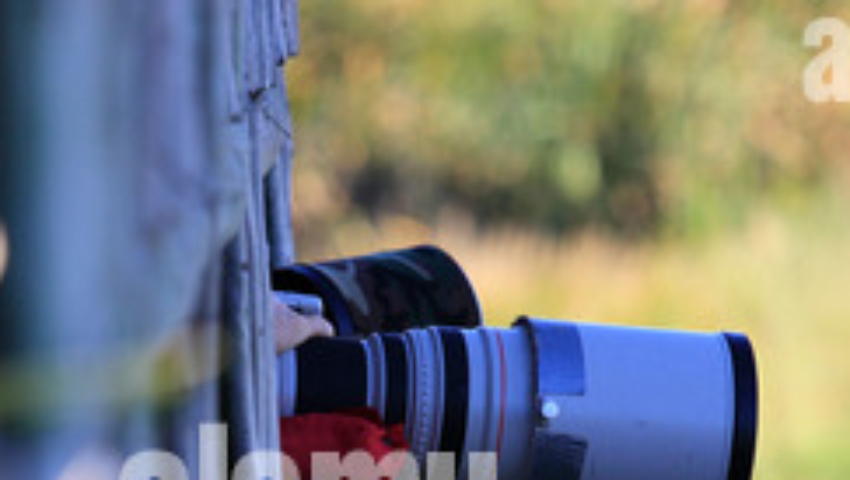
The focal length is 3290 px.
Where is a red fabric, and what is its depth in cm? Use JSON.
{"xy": [344, 443], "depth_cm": 228.2}
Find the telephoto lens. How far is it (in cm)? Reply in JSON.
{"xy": [557, 415], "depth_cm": 234.8}
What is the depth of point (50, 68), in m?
1.825
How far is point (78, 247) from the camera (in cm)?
184.4
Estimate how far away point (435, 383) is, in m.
2.372
